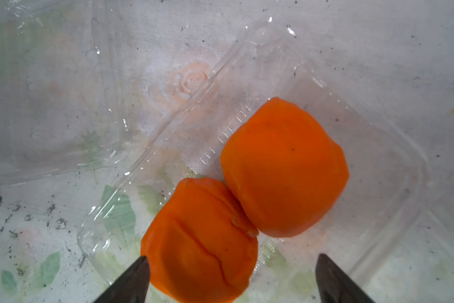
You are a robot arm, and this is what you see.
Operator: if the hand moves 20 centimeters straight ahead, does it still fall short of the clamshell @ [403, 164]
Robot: Nope
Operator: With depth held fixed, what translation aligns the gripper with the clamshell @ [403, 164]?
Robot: Right by 14 centimeters and up by 1 centimeter
